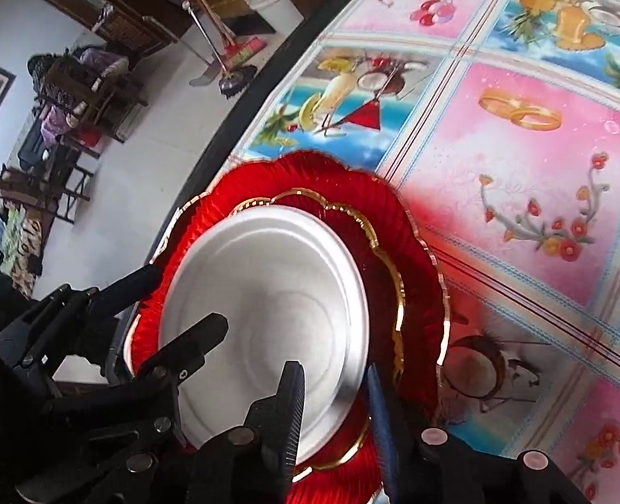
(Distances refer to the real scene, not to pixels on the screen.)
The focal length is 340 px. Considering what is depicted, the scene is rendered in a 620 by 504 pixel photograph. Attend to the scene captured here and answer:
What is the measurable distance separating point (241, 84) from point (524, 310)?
1927 mm

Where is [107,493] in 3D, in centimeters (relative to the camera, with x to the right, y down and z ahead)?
(-4.7, 5.2, 5.0)

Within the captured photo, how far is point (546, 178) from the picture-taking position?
0.147 m

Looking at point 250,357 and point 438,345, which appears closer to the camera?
point 438,345

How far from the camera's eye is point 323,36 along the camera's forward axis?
0.929 ft

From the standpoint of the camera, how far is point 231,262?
0.632ft

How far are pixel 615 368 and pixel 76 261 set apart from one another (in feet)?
10.304

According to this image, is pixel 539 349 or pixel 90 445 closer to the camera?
pixel 90 445

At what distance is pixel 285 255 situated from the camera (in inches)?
7.14

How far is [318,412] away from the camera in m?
0.157

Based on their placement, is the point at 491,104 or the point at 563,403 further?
the point at 491,104

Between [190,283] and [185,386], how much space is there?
0.061m

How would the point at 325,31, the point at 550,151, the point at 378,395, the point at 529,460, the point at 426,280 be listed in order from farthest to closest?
1. the point at 325,31
2. the point at 550,151
3. the point at 426,280
4. the point at 378,395
5. the point at 529,460

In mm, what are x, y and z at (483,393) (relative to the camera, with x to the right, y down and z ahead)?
(82, 65, 134)

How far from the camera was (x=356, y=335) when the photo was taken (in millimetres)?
125

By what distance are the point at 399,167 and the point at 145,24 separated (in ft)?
12.432

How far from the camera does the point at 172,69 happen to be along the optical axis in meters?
2.525

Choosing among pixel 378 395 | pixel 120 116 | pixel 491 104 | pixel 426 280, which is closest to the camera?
pixel 378 395

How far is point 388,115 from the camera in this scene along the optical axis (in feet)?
0.699

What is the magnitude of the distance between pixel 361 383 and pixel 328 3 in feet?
1.233

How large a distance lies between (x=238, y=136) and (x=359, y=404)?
251 mm

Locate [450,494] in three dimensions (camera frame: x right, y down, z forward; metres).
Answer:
(0.028, 0.049, 0.051)

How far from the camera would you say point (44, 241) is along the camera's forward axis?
3284mm
